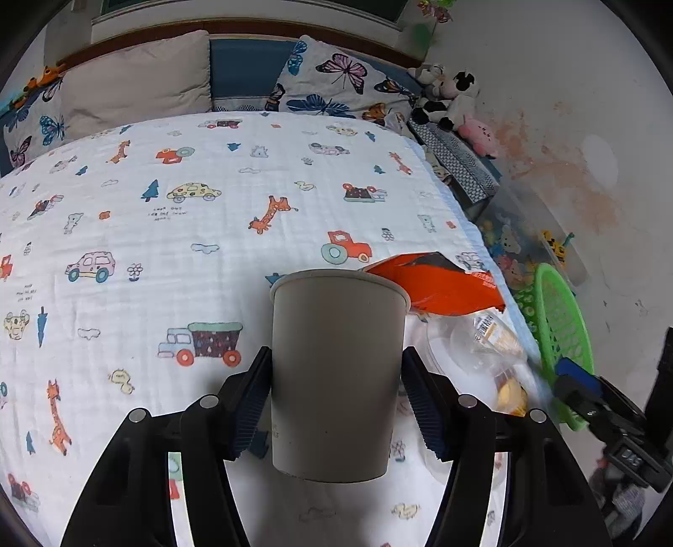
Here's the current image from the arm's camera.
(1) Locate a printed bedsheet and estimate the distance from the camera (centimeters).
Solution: (x=168, y=253), 16 cm
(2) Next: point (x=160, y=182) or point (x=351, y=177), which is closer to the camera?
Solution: Point (x=160, y=182) is nearer the lens.
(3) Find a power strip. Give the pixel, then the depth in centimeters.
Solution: I can't see the power strip here.
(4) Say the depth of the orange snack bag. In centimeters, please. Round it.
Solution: Approximately 12 cm.
